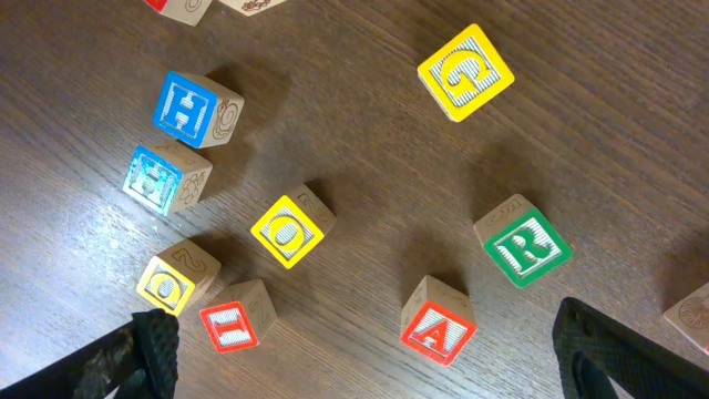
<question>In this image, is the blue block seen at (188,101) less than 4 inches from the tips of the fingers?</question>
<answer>No</answer>
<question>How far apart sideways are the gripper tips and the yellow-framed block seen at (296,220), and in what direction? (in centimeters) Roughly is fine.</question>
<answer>Left 3 centimeters</answer>
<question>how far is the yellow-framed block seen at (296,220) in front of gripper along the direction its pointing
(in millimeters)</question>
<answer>93 millimeters</answer>
